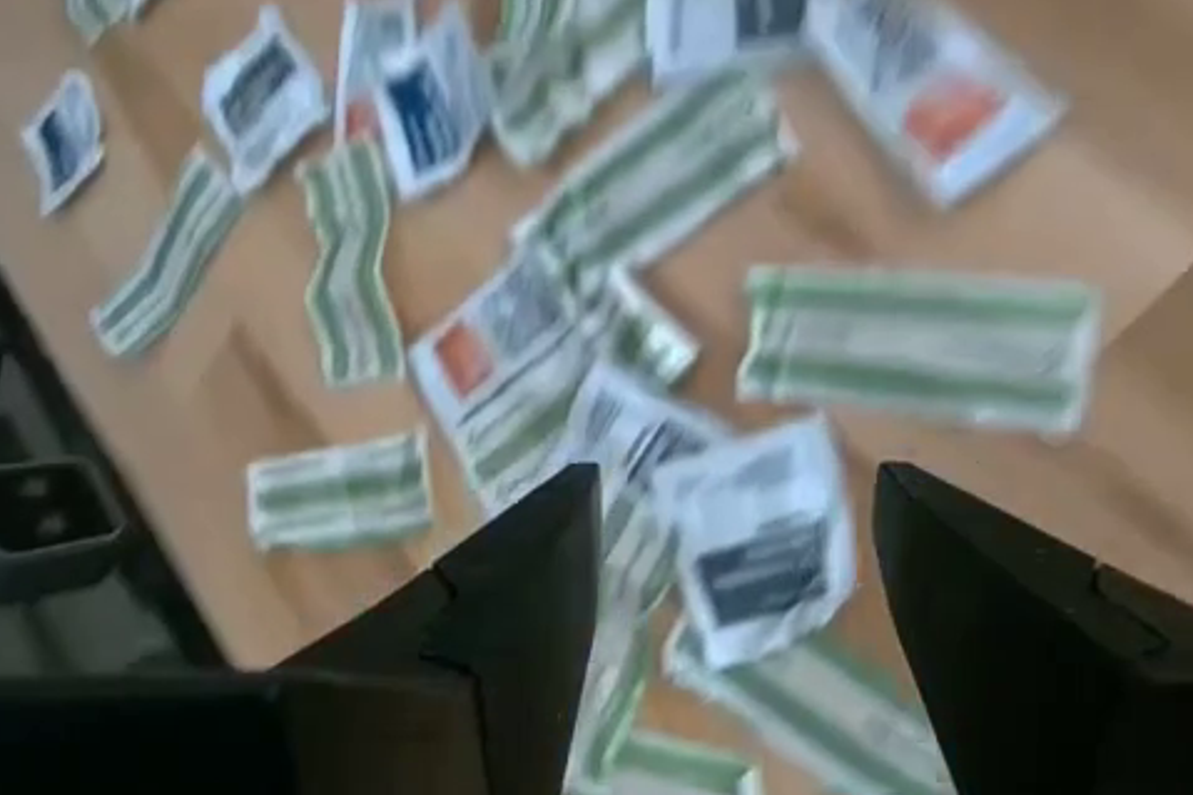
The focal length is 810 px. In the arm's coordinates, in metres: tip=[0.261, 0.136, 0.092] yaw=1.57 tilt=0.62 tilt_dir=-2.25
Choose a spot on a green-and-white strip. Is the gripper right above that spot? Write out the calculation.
Green-and-white strip: at (915, 347)
Where the gripper would land: (917, 433)
Offset right in the image ≈ 0.000 m
Offset up in the image ≈ 0.021 m
Image right, in the arm's axes = (cos(yaw), sin(yaw)) = (cos(1.57), sin(1.57)) = (0.001, 1.000)
Image up, in the arm's axes = (-sin(yaw), cos(yaw)) = (-1.000, 0.001)
Move = offset right × image right + offset up × image up = 0.000 × (0.001, 1.000) + 0.021 × (-1.000, 0.001) = (-0.021, 0.000) m
New position = tip + move = (0.261, 0.136) + (-0.021, 0.000) = (0.240, 0.136) m
Length of the move = √((-0.021)² + 0.000²) = 0.021 m
Lined up (within 0.02 m)? 0.021 ≥ 0.02, so no
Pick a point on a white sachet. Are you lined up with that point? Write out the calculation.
White sachet: at (750, 537)
Where the gripper would land: (917, 433)
Offset right in the image ≈ -0.042 m
Offset up in the image ≈ -0.029 m
Image right, in the arm's axes = (cos(yaw), sin(yaw)) = (cos(1.57), sin(1.57)) = (0.001, 1.000)
Image up, in the arm's axes = (-sin(yaw), cos(yaw)) = (-1.000, 0.001)
Move = offset right × image right + offset up × image up = -0.042 × (0.001, 1.000) + (-0.029) × (-1.000, 0.001) = (0.029, -0.042) m
New position = tip + move = (0.261, 0.136) + (0.029, -0.042) = (0.290, 0.094) m
Length of the move = √(0.029² + (-0.042)²) = 0.051 m
Lined up (within 0.02 m)? 0.051 ≥ 0.02, so no
